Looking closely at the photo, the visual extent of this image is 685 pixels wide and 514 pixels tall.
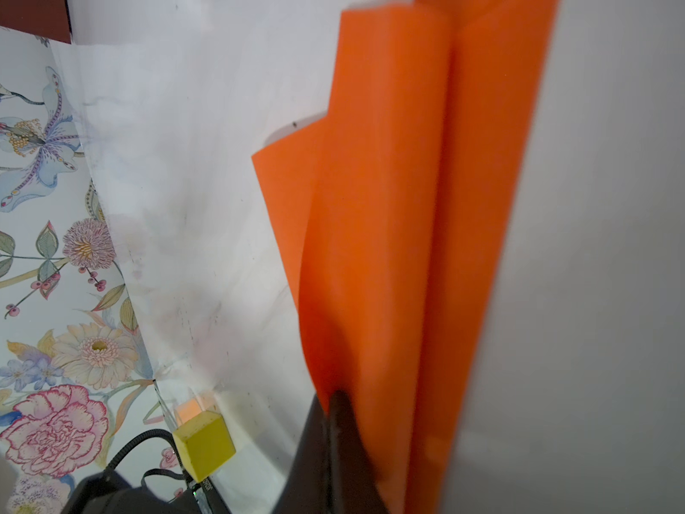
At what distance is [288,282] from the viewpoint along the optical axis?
0.101m

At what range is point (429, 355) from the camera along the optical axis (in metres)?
0.065

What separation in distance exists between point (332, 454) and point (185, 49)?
5.54 inches

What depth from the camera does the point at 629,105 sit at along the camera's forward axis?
1.39 inches

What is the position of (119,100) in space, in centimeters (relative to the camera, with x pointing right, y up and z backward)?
(-16.6, 11.0, -20.0)

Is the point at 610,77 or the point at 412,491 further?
the point at 412,491

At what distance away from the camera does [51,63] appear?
459 millimetres

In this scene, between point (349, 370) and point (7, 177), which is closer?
point (349, 370)

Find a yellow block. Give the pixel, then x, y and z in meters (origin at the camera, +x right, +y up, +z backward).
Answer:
(204,444), at (-0.102, -0.129, -0.211)

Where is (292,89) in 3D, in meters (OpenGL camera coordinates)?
(-0.013, 0.041, -0.073)

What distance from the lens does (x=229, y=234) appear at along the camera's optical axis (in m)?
0.124

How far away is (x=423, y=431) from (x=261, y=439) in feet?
0.432

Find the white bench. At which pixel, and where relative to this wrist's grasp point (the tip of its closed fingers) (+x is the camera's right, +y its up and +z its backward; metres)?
[193, 200], offset (-0.072, 0.074, -0.049)

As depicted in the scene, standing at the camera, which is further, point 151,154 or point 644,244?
point 151,154

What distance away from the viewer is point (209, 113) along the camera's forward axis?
0.354ft

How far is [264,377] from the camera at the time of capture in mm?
140

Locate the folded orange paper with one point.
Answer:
(394, 223)

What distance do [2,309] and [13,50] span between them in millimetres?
398

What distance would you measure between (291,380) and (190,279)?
0.360ft

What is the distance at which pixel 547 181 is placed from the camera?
0.141 ft
